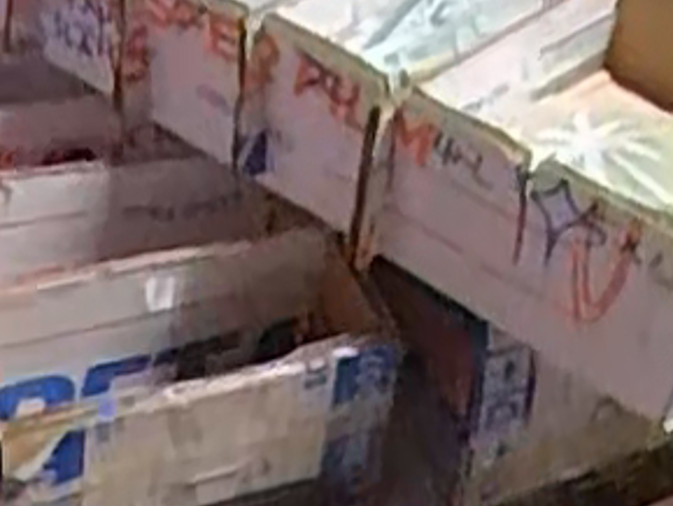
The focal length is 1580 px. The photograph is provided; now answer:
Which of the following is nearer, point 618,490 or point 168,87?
point 168,87

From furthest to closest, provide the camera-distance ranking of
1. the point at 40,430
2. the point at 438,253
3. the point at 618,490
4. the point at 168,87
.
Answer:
the point at 618,490 > the point at 168,87 > the point at 438,253 > the point at 40,430

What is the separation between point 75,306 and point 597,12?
0.797 feet

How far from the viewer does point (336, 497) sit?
0.606 m

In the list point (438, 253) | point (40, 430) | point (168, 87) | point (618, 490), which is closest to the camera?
point (40, 430)

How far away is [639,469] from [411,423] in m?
0.192

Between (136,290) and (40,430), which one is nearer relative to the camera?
(40,430)

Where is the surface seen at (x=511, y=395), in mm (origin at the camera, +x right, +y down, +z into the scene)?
(69, 56, 626)

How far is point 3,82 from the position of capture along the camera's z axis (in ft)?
2.306

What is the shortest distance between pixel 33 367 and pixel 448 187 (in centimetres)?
17.2

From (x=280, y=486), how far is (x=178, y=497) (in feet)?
0.131

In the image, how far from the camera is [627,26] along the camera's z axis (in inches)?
26.10

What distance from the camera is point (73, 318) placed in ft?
1.924

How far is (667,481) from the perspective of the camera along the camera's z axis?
0.754 m

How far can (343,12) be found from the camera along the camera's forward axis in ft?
2.030

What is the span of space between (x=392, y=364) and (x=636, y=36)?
192mm

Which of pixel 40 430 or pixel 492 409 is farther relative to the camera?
pixel 492 409

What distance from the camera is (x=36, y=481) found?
0.530 metres

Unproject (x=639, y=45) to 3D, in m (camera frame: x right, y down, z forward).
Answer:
(0.128, -0.088, 0.667)

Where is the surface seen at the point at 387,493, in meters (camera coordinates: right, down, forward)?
(0.020, 0.092, 0.612)

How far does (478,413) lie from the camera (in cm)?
62.8

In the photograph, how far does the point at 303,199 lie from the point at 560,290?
11.7cm

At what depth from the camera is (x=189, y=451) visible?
0.556 meters
